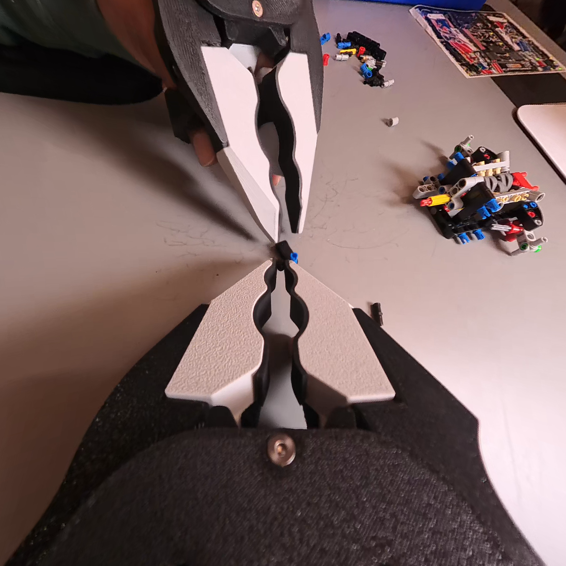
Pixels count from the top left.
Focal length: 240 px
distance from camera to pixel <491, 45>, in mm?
Approximately 354 millimeters.
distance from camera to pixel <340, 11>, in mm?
Approximately 332 millimeters.
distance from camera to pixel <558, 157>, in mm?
Approximately 263 millimeters.
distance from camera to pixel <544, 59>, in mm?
Approximately 361 millimeters.
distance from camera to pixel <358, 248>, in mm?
Approximately 189 millimeters.
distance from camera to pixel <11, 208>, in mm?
Approximately 162 millimeters.
